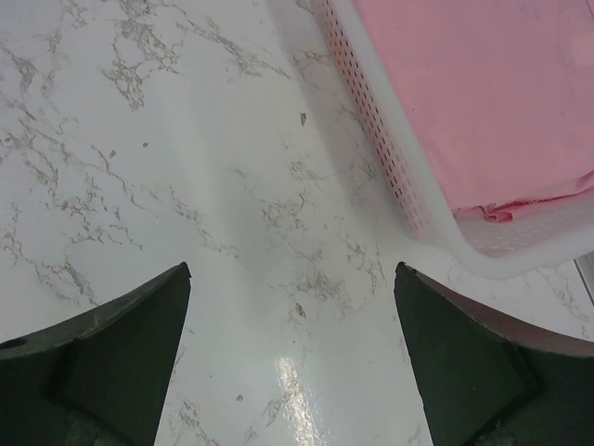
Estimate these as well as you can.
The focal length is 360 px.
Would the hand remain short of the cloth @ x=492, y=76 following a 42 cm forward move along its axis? no
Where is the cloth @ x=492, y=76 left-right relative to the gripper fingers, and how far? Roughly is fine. right 17 cm
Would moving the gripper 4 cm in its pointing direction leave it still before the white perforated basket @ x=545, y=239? yes
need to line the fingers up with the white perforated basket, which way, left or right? right
